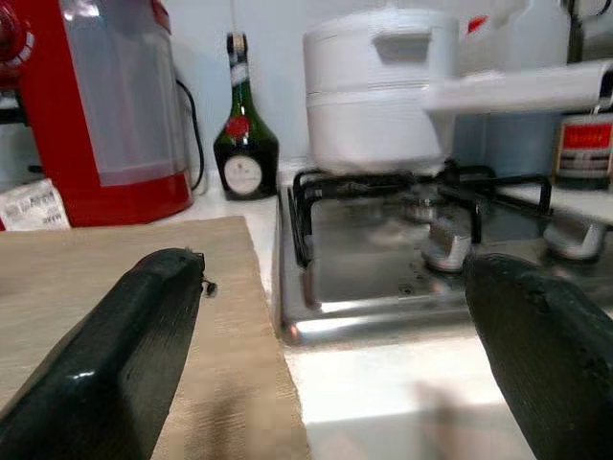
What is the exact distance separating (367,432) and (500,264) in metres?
0.091

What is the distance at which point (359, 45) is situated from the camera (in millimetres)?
401

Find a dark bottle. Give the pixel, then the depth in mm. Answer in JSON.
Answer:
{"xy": [246, 129], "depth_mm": 539}

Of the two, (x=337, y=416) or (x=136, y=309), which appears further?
(x=337, y=416)

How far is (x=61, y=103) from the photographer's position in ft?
1.364

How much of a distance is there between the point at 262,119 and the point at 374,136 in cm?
25.8

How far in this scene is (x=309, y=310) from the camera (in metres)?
0.197

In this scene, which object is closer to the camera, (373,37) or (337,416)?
(337,416)

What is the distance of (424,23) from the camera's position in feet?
1.279

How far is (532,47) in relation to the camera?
1.544ft

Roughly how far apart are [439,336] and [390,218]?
19.1 centimetres

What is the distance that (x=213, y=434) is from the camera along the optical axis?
13.7 centimetres

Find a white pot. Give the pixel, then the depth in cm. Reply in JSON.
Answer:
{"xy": [378, 82], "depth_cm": 40.8}

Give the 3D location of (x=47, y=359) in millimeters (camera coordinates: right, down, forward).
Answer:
(-39, 21, 59)

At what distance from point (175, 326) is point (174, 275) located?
0.036 feet

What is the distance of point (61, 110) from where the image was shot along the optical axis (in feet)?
1.370

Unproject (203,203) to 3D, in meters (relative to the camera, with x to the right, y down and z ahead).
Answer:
(-0.147, -0.031, 0.561)

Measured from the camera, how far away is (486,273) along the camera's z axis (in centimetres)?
9.0

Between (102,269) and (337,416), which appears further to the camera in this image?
(102,269)
